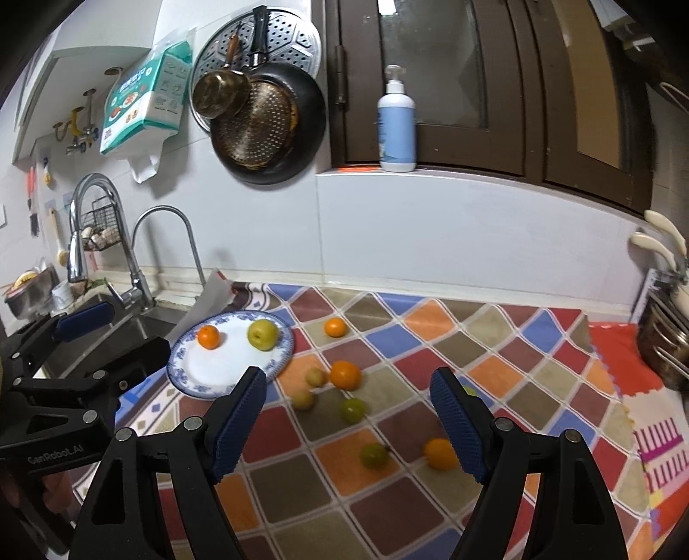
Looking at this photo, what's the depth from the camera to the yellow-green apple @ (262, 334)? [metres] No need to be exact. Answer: about 0.38 metres
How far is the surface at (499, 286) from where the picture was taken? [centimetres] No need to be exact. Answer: about 42 centimetres
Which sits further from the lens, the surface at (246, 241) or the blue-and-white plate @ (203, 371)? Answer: the surface at (246, 241)
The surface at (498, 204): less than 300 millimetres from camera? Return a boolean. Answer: false
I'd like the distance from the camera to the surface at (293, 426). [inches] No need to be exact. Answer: about 11 inches
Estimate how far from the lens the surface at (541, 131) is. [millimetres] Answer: about 318 millimetres
